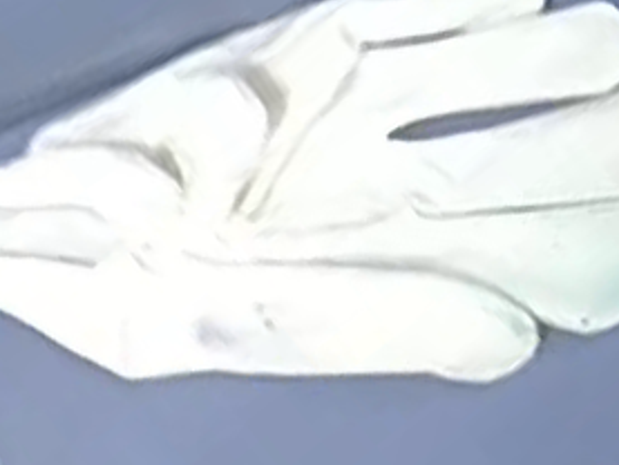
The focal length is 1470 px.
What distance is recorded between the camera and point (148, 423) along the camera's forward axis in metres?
0.321

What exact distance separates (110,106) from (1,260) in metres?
0.041

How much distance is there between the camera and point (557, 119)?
0.321m

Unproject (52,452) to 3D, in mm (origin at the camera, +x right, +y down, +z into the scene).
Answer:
(-55, 47, 323)

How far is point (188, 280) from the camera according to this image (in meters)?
0.319

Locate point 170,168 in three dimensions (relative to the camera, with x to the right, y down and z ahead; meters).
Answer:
(-0.030, -0.014, 0.323)

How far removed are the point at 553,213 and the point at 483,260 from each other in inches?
0.72

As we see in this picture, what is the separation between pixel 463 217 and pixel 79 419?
9.3 centimetres

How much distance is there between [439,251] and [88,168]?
0.077m

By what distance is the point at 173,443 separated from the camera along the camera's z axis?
320mm

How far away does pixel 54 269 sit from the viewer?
32.3 centimetres

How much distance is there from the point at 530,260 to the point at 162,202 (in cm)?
8.0

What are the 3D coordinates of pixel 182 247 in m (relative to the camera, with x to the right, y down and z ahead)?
(-0.027, 0.003, 0.318)

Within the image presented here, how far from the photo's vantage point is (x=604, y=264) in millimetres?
316

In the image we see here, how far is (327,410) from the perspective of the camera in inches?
12.52

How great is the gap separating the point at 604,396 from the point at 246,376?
0.078 meters

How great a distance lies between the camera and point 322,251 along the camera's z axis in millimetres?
318

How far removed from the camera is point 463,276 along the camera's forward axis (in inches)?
12.45
